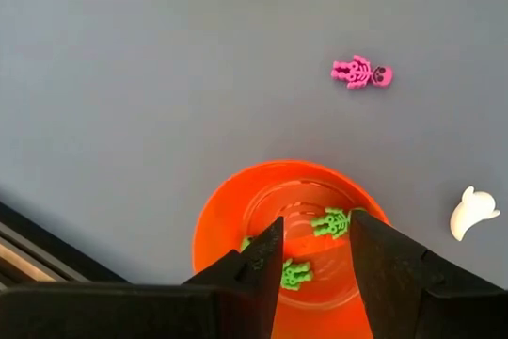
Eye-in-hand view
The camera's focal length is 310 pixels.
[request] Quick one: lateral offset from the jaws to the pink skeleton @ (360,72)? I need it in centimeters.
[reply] 3.6 centimeters right to line up with the pink skeleton @ (360,72).
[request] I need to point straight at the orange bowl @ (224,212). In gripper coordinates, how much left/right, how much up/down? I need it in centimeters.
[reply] Aligning the claw with the orange bowl @ (224,212) in the gripper's own frame takes 4.5 centimeters left and 3.2 centimeters down.
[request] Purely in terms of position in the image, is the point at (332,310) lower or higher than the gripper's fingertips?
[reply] In the image, the point at (332,310) appears lower than the gripper's fingertips.
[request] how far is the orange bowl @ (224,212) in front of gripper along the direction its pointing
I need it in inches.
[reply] Something like 2.8 inches.
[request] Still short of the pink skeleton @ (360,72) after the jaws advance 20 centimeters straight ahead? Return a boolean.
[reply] False
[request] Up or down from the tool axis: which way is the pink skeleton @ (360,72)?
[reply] In the end effector's frame, pointing straight at the pink skeleton @ (360,72) requires the gripper to move up.
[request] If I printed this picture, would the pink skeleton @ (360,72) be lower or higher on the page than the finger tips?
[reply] The pink skeleton @ (360,72) is higher in the picture.
